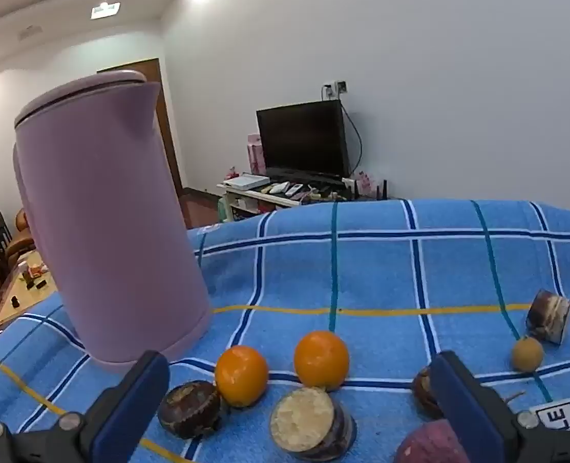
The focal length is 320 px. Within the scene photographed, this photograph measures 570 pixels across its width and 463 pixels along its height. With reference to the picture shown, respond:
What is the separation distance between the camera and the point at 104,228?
0.193 meters

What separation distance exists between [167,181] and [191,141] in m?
3.799

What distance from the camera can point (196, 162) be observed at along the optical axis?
3789 mm

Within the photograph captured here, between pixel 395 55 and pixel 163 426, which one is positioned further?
pixel 395 55

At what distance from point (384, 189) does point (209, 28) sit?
244.9 cm

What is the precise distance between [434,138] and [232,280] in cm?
134.8

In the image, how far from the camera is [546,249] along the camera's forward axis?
0.240m

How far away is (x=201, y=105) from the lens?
3.193 metres

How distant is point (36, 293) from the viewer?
1.141 meters

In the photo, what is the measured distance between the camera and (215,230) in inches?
14.43

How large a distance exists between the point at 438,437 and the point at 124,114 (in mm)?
255

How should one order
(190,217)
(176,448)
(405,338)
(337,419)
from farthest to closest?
1. (190,217)
2. (405,338)
3. (176,448)
4. (337,419)

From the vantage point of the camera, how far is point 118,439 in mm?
63

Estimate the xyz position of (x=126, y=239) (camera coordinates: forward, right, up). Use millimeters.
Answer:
(204, -114, -3)

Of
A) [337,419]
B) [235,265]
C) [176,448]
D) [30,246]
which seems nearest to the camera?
[337,419]

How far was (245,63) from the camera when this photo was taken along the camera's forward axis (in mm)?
2307

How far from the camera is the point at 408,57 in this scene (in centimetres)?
125.9

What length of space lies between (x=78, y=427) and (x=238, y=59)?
110.36 inches

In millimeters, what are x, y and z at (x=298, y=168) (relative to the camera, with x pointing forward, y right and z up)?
(1999, 84, 407)

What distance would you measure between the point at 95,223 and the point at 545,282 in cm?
39.2

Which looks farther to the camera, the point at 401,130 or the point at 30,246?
the point at 30,246

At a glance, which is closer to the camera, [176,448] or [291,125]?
[176,448]

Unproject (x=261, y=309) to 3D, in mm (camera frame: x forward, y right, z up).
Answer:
(279, -21, -70)
